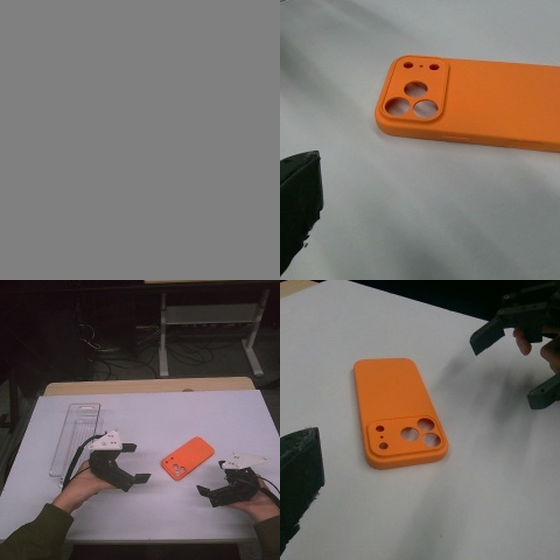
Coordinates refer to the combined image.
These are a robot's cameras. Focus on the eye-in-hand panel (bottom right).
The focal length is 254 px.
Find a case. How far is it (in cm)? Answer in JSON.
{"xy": [400, 412], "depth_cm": 25.1}
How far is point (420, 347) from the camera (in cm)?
36.4
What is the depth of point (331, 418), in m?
0.250
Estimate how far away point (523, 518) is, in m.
0.204
